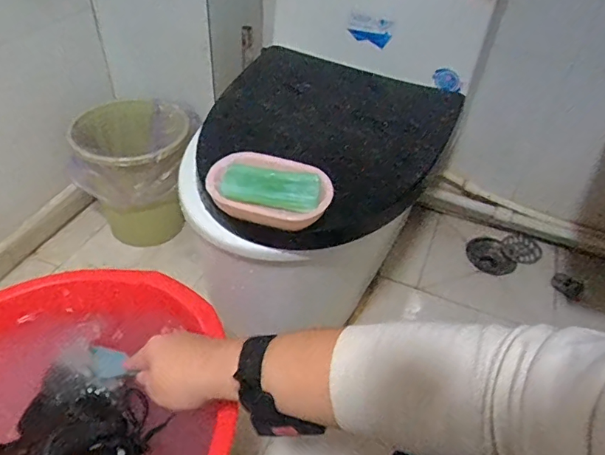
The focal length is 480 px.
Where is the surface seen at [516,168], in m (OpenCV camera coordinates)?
(0.496, -0.138, 1.108)

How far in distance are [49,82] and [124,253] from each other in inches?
16.16

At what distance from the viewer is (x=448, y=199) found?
124.1 centimetres

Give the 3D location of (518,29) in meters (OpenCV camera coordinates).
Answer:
(0.504, -0.463, 1.117)

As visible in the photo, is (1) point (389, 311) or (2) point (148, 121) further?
(2) point (148, 121)

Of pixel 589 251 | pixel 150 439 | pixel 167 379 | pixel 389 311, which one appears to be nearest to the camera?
pixel 167 379

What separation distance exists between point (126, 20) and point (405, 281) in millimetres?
861

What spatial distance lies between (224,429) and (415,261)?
759mm

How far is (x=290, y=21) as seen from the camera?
1.073 meters

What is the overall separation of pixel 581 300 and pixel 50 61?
1268 millimetres

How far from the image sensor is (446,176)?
120.4 centimetres

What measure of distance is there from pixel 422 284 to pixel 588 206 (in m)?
0.400

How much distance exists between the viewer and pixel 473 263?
3.890ft

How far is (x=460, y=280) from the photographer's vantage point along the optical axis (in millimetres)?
1120

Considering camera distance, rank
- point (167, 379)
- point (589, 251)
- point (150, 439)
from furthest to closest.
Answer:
point (589, 251)
point (150, 439)
point (167, 379)

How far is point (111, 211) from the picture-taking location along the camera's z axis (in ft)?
3.484

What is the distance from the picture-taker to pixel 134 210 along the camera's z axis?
1028 millimetres

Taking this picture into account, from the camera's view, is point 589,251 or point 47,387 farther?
point 589,251

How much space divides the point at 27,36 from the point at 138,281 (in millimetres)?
676

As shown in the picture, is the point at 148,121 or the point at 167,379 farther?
the point at 148,121

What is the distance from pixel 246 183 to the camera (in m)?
0.578

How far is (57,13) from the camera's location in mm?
1003

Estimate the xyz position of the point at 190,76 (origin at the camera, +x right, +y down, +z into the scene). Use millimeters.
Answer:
(-257, -347, 1100)
